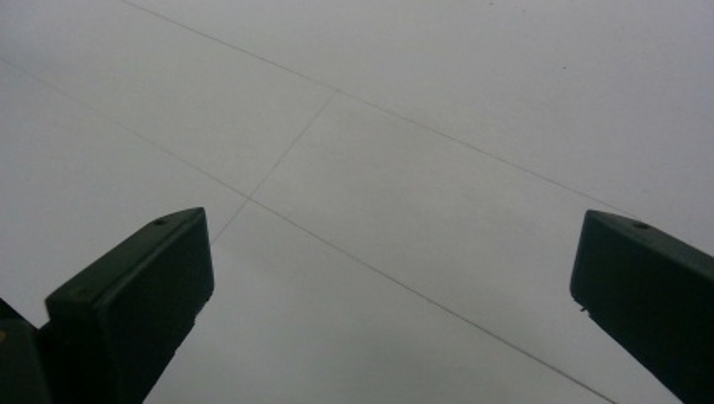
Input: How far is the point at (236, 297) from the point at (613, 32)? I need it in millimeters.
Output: 304mm.
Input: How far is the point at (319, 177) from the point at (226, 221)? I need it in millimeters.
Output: 57mm.
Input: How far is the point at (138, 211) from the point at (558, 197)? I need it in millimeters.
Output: 235mm.
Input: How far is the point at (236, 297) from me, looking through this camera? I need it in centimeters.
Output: 18.3cm.
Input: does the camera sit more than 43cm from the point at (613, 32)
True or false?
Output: False.
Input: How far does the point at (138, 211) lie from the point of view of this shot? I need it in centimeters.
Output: 20.7cm.
